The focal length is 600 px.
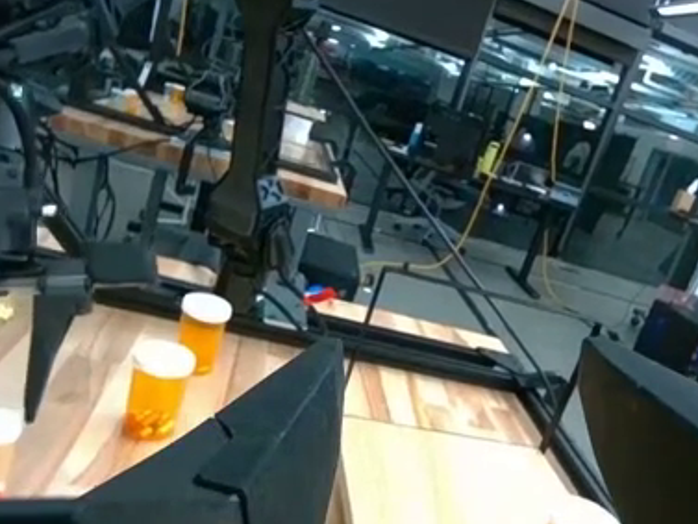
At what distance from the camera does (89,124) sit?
1718 mm

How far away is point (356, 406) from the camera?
0.621 meters

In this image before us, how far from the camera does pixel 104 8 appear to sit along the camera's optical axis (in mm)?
399

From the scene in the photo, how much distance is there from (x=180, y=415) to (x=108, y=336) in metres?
0.145

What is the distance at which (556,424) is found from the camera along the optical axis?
0.656 m

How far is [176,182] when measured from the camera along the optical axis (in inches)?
67.72

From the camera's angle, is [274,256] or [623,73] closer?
[274,256]

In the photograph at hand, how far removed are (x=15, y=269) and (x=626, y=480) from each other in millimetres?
359

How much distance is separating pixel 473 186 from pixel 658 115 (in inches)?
63.76

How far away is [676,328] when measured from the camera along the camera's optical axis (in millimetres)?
3374

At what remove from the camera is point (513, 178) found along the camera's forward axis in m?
4.798

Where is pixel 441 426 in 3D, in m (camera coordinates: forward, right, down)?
(0.626, 0.099, 0.173)

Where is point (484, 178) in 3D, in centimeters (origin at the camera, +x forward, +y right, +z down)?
(468.9, 108.0, -66.1)

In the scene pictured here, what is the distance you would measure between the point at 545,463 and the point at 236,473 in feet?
1.698

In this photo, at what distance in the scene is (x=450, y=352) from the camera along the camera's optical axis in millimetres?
778

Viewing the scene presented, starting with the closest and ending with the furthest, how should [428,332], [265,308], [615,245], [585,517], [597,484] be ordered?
1. [585,517]
2. [597,484]
3. [265,308]
4. [428,332]
5. [615,245]

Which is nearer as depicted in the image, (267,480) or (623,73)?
(267,480)

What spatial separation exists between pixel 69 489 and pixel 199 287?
0.354 m

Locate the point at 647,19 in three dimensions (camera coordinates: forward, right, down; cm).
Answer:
(441.4, 231.0, -188.4)

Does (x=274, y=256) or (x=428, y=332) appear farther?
(x=428, y=332)

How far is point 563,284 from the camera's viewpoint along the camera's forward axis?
16.278 feet

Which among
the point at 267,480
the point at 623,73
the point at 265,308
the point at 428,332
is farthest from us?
the point at 623,73

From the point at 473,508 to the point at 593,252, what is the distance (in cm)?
494.2
